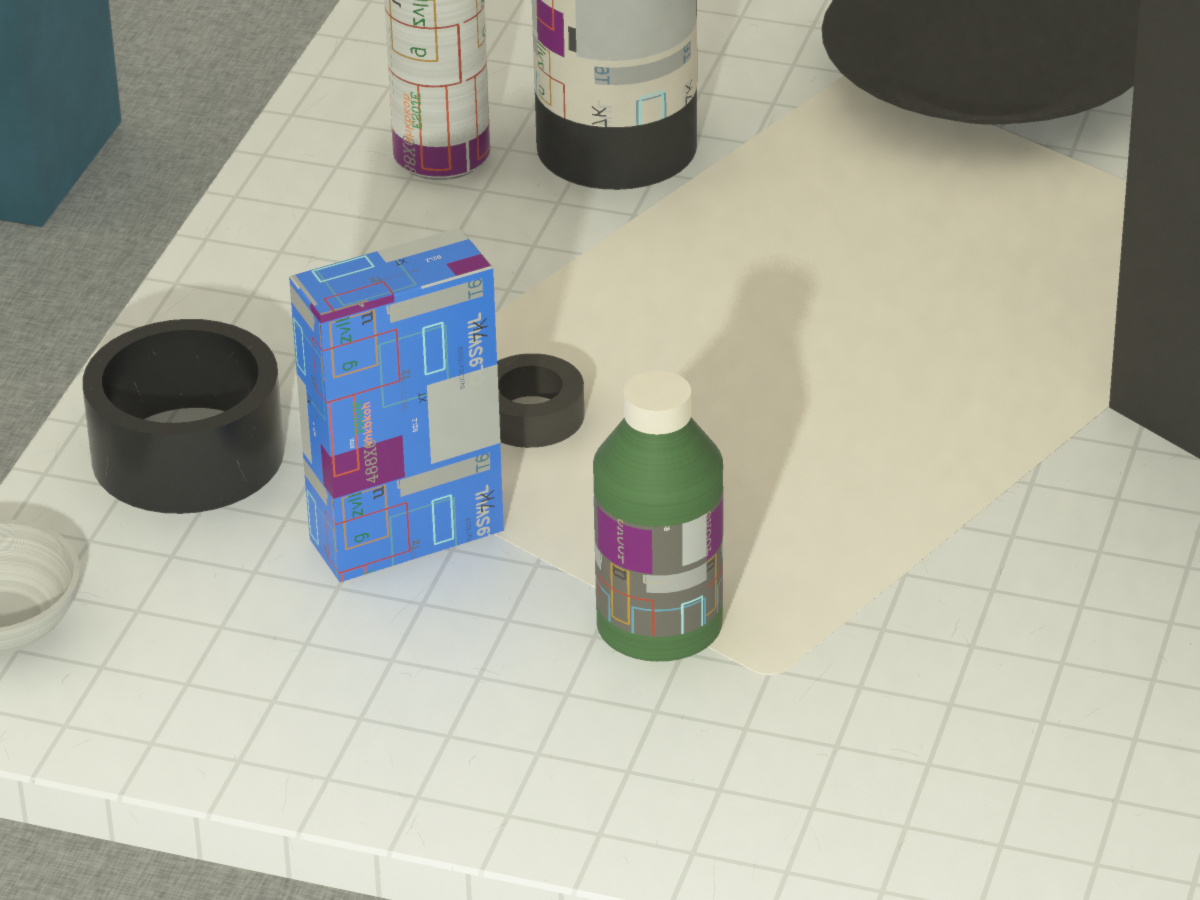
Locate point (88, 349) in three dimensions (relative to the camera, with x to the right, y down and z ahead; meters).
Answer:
(-0.459, -0.090, 3.541)

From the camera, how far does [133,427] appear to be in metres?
1.881

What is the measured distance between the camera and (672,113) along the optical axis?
2.108 metres

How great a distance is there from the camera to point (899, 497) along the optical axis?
1.906m

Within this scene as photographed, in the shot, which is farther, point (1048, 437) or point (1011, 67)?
point (1011, 67)

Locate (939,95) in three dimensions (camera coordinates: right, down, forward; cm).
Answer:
(18.8, -19.6, 218.4)

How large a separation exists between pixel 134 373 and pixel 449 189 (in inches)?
10.01

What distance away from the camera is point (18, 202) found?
3683mm

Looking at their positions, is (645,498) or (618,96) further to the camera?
(618,96)

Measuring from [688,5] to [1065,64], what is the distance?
24.9cm

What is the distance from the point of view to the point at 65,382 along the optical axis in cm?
350.2

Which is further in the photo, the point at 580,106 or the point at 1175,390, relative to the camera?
the point at 580,106

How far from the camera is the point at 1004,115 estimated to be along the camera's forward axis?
2166 millimetres

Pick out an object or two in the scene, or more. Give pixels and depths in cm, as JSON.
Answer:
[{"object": "box", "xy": [398, 402], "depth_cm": 181.5}]

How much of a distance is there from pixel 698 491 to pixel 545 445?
19.6cm

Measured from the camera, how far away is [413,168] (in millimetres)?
2129

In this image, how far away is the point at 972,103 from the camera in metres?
2.177

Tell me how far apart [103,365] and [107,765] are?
0.243m
